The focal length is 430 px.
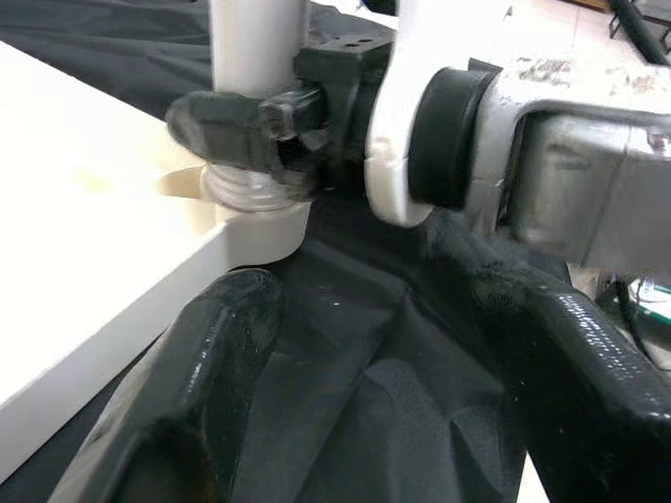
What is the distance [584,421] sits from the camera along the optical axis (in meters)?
0.06

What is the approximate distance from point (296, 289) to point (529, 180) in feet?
0.39

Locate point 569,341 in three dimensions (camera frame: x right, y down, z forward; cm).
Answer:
(3.5, 1.3, 6.4)

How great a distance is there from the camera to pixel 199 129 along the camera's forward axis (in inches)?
5.96

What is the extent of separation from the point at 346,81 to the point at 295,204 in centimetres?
7.2

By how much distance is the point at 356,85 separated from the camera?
0.419ft

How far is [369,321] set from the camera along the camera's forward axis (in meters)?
0.19

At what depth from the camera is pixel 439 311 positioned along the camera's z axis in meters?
0.20

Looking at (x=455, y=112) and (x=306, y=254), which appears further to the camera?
(x=306, y=254)

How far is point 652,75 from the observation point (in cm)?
10.5

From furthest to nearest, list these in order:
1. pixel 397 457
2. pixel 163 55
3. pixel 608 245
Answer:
pixel 163 55, pixel 397 457, pixel 608 245

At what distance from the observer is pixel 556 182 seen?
0.11 metres

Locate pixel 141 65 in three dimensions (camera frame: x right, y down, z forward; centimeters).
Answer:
(-13.9, -13.0, 29.6)

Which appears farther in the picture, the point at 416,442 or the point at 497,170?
the point at 416,442

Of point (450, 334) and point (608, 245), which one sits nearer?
point (608, 245)

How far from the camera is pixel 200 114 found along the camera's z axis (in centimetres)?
14.9

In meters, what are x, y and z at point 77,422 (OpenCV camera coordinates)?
(-0.083, 0.054, 0.135)

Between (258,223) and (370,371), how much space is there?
78mm

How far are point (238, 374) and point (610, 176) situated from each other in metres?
0.09

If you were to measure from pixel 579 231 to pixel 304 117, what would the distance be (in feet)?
0.27

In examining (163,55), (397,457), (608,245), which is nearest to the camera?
(608,245)

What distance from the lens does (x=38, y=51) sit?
0.28 metres

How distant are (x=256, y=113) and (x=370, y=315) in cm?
10.2
